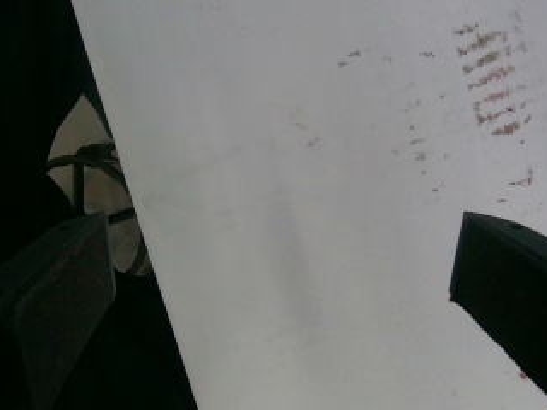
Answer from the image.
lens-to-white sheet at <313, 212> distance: 23.7 cm
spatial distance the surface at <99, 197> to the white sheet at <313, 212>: 80.5 cm
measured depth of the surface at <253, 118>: 23.3 cm
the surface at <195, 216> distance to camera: 23.5 cm
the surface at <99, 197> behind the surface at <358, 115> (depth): 66.3 cm
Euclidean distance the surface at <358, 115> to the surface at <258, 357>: 16.7 cm
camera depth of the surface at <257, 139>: 23.4 cm
